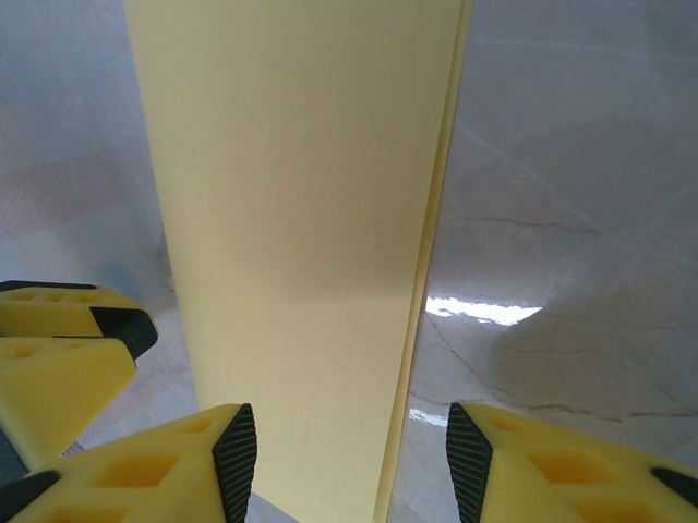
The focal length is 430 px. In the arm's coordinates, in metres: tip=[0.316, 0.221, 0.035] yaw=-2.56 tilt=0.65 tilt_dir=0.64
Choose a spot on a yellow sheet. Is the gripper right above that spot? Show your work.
Yellow sheet: pixel (299, 128)
Spot straight below the gripper: (407, 362)
Error right in the image ~ -0.030 m
Error up in the image ~ 0.056 m
Image right, in the arm's axes = (cos(yaw), sin(yaw)) = (cos(-2.56), sin(-2.56)) = (-0.836, -0.549)
Image up, in the arm's axes = (-sin(yaw), cos(yaw)) = (0.549, -0.836)
Move = error right * image right + error up * image up = -0.030 * (-0.836, -0.549) + 0.056 * (0.549, -0.836) = (0.056, -0.030) m
New position = tip + move = (0.316, 0.221) + (0.056, -0.030) = (0.372, 0.191) m
Length of the move = sqrt(0.056**2 + (-0.030)**2) = 0.064 m
Lined up (within 0.02 m)? 0.064 >= 0.02, so no
